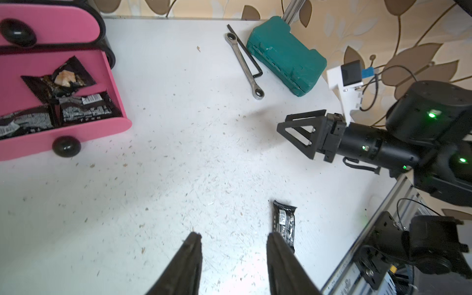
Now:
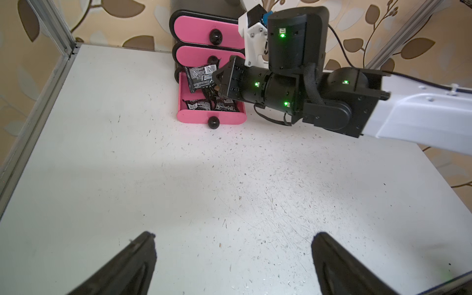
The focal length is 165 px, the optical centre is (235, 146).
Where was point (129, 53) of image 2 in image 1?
out of view
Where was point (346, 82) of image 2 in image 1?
moved
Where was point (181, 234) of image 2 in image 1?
out of view
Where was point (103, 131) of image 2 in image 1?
out of view
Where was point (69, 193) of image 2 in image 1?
out of view
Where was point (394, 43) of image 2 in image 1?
out of view
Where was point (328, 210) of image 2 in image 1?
[263, 208]
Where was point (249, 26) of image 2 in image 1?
moved
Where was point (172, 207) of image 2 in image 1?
out of view
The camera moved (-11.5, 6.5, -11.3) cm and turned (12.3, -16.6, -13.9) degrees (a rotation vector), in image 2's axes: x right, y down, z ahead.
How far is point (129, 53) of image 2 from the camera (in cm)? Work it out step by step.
Same point in image 1: out of view, so can't triangulate
Estimated depth ≈ 50.8 cm
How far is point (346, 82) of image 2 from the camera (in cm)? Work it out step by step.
Same point in image 1: it moved, so can't triangulate
Estimated depth ≈ 20.4 cm
